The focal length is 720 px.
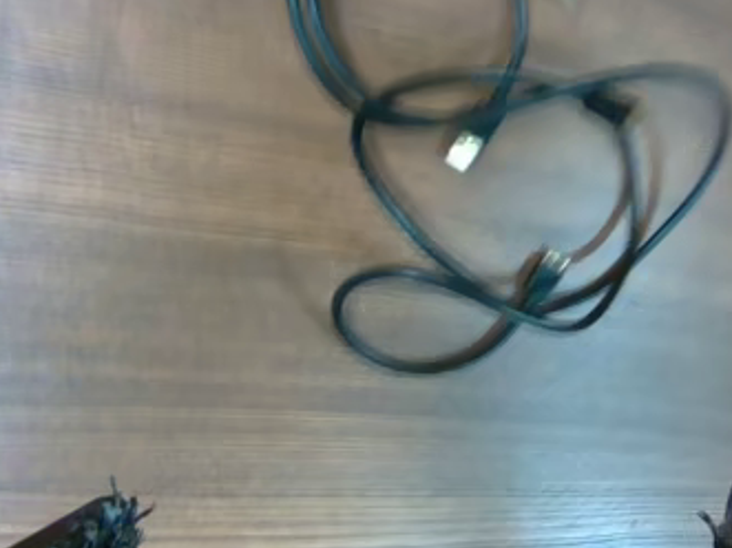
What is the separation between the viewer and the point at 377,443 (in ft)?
1.21

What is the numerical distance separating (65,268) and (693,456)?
37.5 cm

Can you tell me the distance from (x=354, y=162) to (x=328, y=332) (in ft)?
0.27

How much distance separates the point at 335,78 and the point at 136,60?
0.08 meters

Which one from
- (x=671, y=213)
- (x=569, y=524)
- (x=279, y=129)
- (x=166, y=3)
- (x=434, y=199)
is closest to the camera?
(x=166, y=3)

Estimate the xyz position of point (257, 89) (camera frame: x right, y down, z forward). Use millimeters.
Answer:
(-46, -79, 316)

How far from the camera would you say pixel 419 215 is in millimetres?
349

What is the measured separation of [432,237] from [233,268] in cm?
9.6

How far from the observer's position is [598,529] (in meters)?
0.42

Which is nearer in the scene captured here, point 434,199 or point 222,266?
point 222,266

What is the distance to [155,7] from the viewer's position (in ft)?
0.98

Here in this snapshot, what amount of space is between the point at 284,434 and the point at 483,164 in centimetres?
16.4

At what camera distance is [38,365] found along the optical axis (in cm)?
31.4

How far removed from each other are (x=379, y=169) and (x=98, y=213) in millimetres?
123

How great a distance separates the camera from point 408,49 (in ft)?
1.08

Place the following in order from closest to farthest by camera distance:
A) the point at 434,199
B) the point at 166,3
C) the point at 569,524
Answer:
the point at 166,3 < the point at 434,199 < the point at 569,524

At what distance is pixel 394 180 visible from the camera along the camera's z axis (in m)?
0.34

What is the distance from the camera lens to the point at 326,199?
13.17 inches

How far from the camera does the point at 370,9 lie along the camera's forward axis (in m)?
0.32

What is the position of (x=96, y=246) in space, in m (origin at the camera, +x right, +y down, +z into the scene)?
(-0.112, -0.011, 0.311)

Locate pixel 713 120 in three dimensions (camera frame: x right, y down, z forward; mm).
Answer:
(195, -87, 387)

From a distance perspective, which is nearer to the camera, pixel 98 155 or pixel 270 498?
pixel 98 155

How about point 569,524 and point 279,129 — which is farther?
point 569,524
